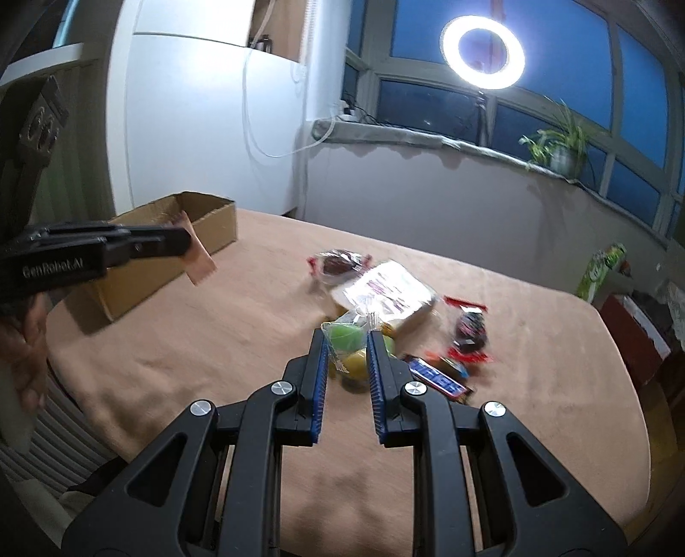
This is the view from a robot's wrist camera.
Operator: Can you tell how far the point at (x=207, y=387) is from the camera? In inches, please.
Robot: 7.1 in
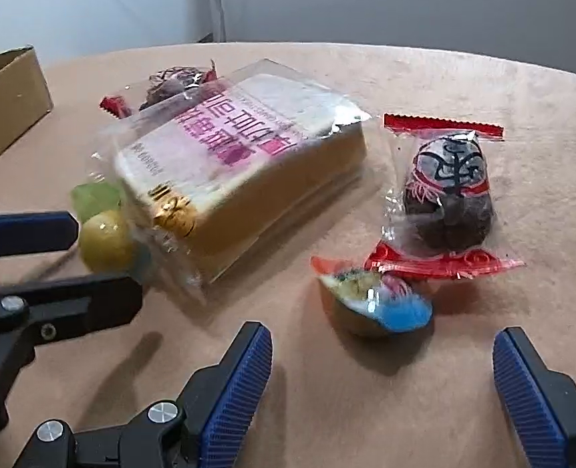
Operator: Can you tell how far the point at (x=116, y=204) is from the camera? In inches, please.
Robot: 6.3 in
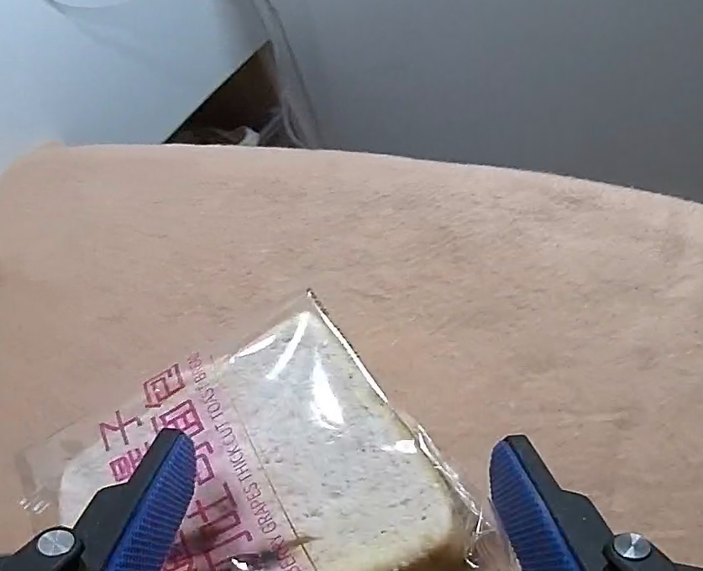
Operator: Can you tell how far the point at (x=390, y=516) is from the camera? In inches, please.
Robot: 4.0 in
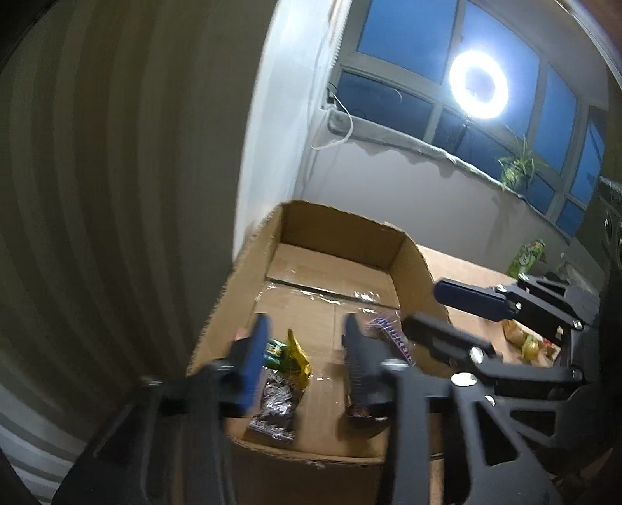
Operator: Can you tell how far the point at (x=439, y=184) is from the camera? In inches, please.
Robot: 28.5 in
